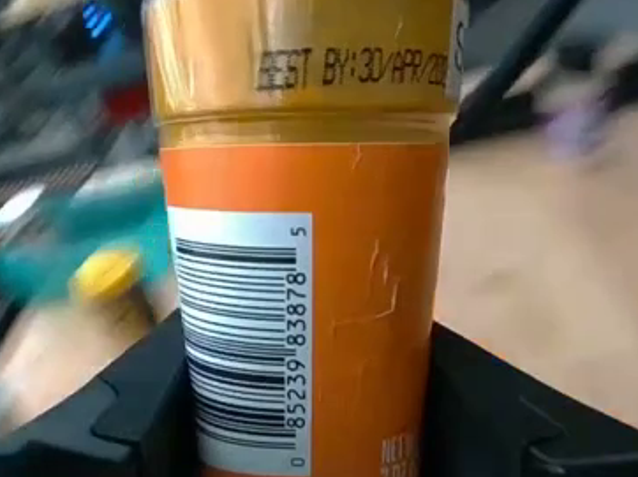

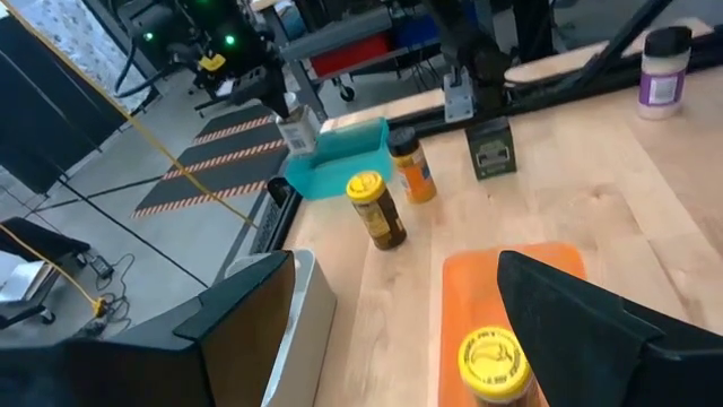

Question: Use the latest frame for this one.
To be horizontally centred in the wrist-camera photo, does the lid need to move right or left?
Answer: Left.

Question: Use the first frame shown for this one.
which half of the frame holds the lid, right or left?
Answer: Left.

